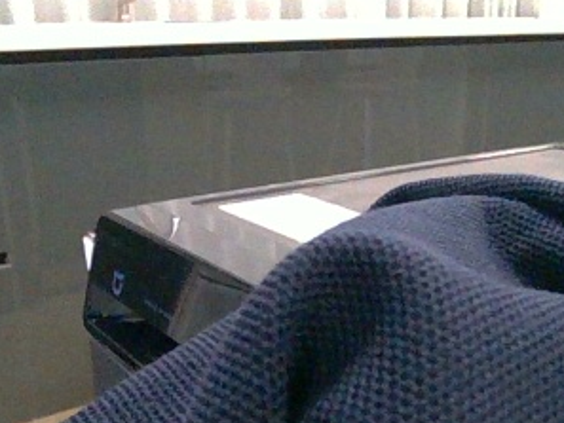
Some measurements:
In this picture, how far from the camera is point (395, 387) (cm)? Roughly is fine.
around 6 cm
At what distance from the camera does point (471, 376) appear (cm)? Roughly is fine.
around 6 cm
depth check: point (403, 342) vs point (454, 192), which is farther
point (454, 192)
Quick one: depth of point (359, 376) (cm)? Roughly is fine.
around 6 cm
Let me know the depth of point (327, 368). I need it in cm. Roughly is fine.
around 7 cm
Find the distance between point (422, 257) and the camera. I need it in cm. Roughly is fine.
around 7 cm
